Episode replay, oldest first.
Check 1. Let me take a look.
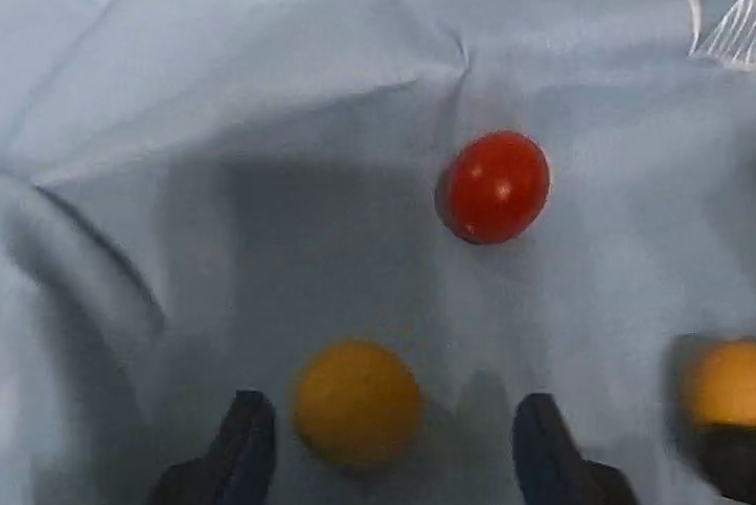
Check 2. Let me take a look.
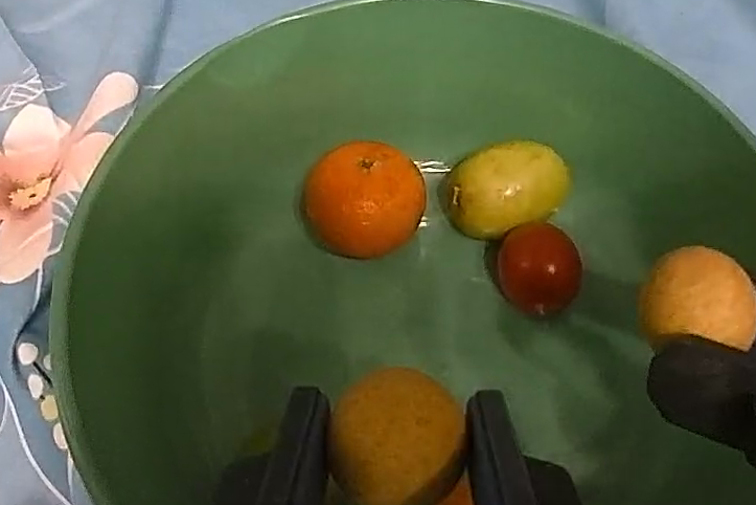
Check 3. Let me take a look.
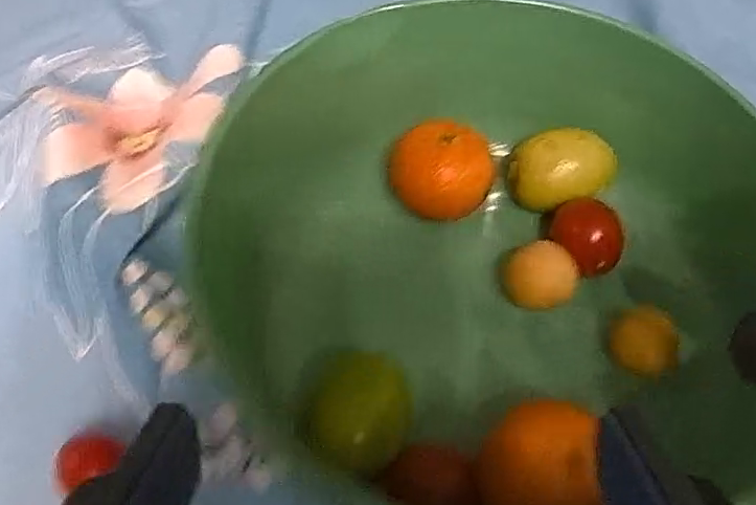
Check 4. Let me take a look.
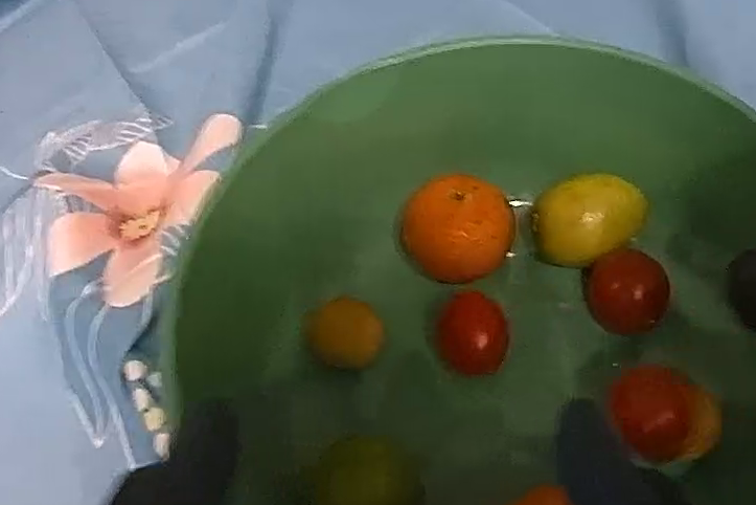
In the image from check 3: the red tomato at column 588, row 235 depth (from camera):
23.8 cm
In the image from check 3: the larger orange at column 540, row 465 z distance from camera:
17.3 cm
